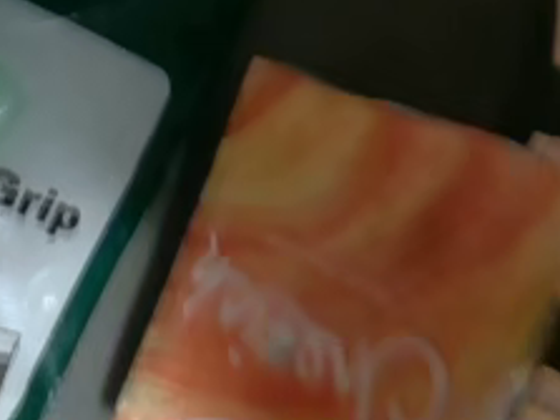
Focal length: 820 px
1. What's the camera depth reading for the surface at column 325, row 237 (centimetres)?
11.0
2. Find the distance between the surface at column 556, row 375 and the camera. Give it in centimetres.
11.4
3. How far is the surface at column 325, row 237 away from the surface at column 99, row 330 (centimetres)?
4.6
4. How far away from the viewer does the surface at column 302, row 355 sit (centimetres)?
10.9
